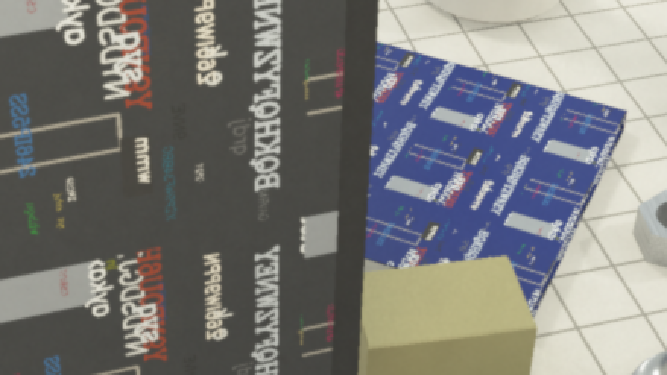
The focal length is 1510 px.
Q1. What's the distance from my viewpoint to the box at x=442, y=339 in centimetres? Digits only.
A1. 57.4

Q2. Determine whether point x=663, y=25 is positioned farther from the camera than point x=268, y=236.
A2. yes

Q3. Measure how far point x=268, y=236 and the box at x=442, y=339 are from each other. (Unit: centimetres) Digits only.
A3. 17.2

Q4. Compute the depth of point x=84, y=47 in camera coordinates. (Unit: centimetres) Digits only.
A4. 35.7

Q5. distance camera point x=339, y=305
(Unit: centimetres) Digits only.
A5. 44.6

Q6. Where along the depth axis is point x=476, y=267, counting from the camera in centimetres? Digits only.
A6. 60.2

Q7. How far is point x=398, y=178 from where the picture was taken in centimetres? Digits only.
A7. 69.1

Q8. What's the z-distance of point x=383, y=15 from the camera in centimetres? Digits only.
A8. 81.2

